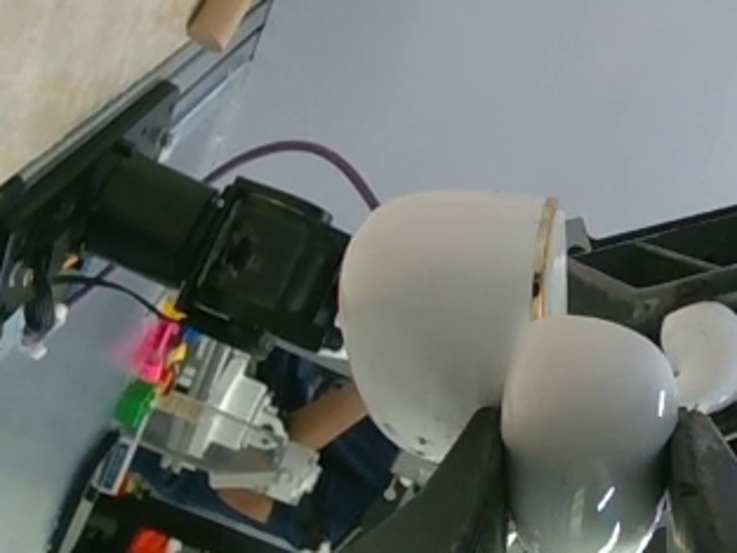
> Which is further off, the point at (716, 69) or the point at (147, 172)?
The point at (716, 69).
> Check: the point at (107, 405) nearer than 100 inches to camera?
Yes.
> Between the point at (450, 478) and the point at (76, 483), how far is it, in inches?
About 37.2 inches.
> Which is nearer to the camera, would you say: the point at (719, 241) or the point at (450, 478)?
The point at (450, 478).
> What's the z-distance of the point at (76, 483) from the camera, in inches?
About 39.6 inches.
> Distance from the point at (719, 241) to the point at (716, 69), in inches?
About 23.2 inches.
> distance camera the point at (182, 194)
Measure in inches.
About 23.1 inches.
